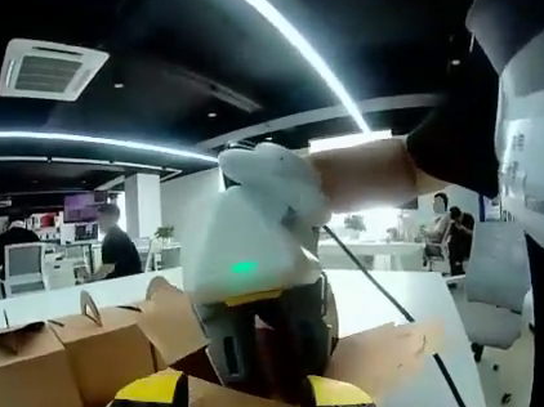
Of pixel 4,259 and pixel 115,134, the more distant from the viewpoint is pixel 115,134.
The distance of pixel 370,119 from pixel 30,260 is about 4.77 meters.
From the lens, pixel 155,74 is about 2.45 meters away.
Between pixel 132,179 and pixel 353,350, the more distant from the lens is pixel 132,179.
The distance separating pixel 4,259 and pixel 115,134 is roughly 2.58 meters.
